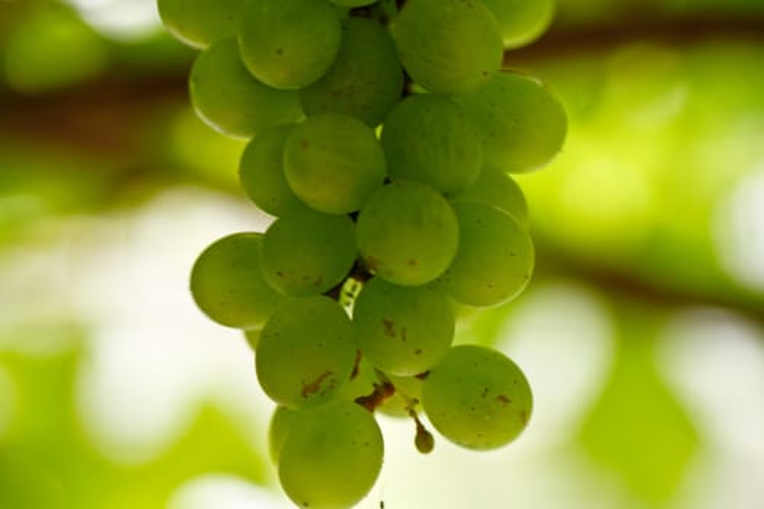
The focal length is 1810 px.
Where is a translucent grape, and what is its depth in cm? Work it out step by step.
Pixel: (306, 352)
Edge pixels: (284, 405), (328, 297)
Apparent span = √((328 − 284)² + (405 − 297)²) = 117 px
True span ≈ 1.9 cm
Depth = focal length × true span / apparent span = 1810 × 1.9 / 117 = 29.4 cm
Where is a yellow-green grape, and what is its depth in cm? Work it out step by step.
Pixel: (236, 93)
Edge pixels: (192, 67), (296, 121)
Apparent span = √((296 − 192)² + (121 − 67)²) = 117 px
True span ≈ 2.0 cm
Depth = focal length × true span / apparent span = 1810 × 2.0 / 117 = 30.9 cm
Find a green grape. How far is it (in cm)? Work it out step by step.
Pixel: (478, 397)
Edge pixels: (430, 373), (527, 422)
Apparent span = √((527 − 430)² + (422 − 373)²) = 109 px
True span ≈ 1.8 cm
Depth = focal length × true span / apparent span = 1810 × 1.8 / 109 = 29.9 cm
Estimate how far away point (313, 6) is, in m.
0.295
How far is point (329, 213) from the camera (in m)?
0.297
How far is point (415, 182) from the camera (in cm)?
29.3
